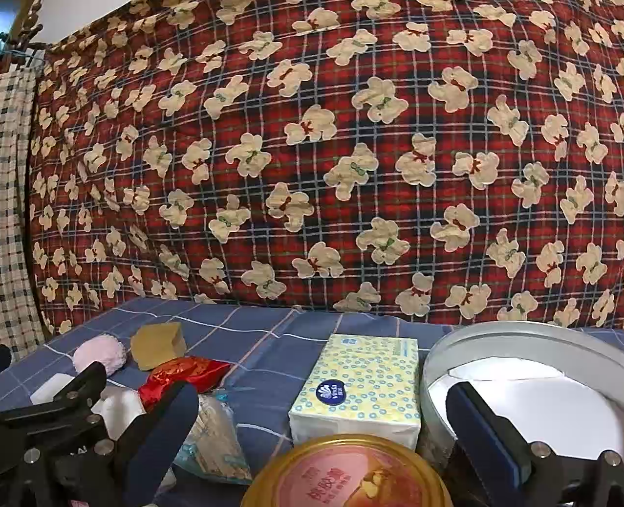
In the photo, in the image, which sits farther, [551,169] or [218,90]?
[218,90]

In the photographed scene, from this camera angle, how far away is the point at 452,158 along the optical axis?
1.252ft

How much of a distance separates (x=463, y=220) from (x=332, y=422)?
34.5 centimetres

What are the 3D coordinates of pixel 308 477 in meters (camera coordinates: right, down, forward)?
(-0.003, 0.117, 0.125)

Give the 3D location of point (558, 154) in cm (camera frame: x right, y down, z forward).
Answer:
(38.2, -17.5, 33.7)

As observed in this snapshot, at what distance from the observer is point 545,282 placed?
389mm

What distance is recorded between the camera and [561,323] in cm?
38.7

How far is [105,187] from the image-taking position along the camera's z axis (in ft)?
1.702

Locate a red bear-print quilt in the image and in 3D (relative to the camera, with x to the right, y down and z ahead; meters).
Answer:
(366, 155), at (0.074, -0.139, 0.403)

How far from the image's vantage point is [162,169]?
48.1 centimetres

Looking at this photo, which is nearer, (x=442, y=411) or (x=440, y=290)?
(x=442, y=411)

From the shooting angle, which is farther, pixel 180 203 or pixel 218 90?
pixel 180 203

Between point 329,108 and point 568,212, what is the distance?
1.353 ft

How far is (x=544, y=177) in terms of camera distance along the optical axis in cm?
35.4

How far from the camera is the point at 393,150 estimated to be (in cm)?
39.4

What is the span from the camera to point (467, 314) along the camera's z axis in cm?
43.6

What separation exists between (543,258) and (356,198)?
32.2cm

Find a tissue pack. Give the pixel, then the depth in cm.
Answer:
(357, 390), 20.2 cm

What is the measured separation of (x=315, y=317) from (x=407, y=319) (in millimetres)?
150
